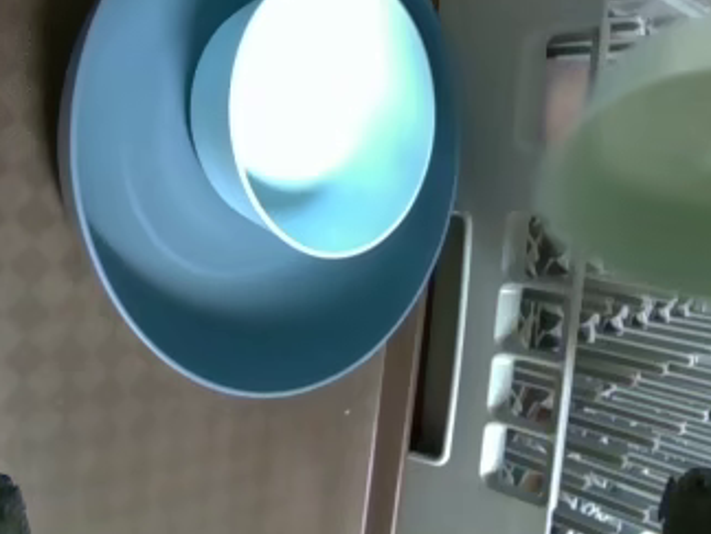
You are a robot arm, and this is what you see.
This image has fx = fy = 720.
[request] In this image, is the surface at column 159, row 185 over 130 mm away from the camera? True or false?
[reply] true
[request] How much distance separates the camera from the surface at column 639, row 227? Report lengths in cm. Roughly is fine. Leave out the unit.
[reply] 30
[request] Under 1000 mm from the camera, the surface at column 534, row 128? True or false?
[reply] true
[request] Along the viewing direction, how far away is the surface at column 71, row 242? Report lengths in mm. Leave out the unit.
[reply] 274
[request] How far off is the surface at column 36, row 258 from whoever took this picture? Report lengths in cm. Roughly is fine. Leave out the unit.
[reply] 27
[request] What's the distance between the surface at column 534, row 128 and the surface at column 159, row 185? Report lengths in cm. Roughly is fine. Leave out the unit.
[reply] 20
